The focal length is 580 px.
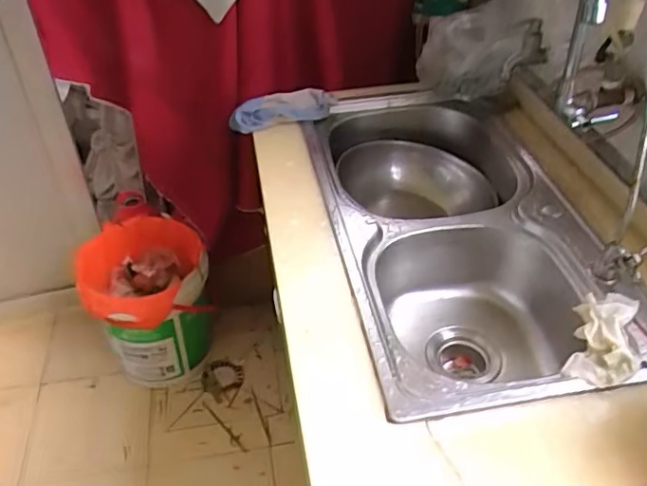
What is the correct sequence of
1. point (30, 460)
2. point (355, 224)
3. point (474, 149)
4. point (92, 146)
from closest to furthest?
point (355, 224) → point (474, 149) → point (30, 460) → point (92, 146)

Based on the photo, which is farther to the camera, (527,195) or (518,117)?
(518,117)

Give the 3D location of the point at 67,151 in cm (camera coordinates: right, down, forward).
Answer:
(-63.0, -22.6, 141.5)

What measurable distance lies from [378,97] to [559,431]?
817 millimetres

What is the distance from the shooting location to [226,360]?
1648mm

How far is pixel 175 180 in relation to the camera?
1.67 metres

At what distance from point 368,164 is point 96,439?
3.201ft

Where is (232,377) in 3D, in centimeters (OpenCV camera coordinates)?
(-25.6, 38.0, 162.9)

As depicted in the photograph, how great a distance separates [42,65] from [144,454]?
94.2cm

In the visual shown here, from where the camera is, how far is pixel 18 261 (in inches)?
63.03

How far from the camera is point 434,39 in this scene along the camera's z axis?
3.838 ft

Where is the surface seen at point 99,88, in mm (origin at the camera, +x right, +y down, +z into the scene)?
(-577, -397, 1477)

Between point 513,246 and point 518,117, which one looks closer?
point 513,246

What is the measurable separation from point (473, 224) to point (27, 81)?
3.394 ft

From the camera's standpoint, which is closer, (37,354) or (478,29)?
(478,29)

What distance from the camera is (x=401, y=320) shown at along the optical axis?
3.078 ft

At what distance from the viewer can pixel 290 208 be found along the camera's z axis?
945mm

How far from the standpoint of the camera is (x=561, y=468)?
0.59 meters

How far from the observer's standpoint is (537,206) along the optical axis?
36.51 inches

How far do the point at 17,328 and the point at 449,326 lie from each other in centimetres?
131.4

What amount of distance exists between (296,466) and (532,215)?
0.88 meters

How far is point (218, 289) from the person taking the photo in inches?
69.36

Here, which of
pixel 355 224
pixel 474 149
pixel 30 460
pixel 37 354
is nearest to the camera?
pixel 355 224
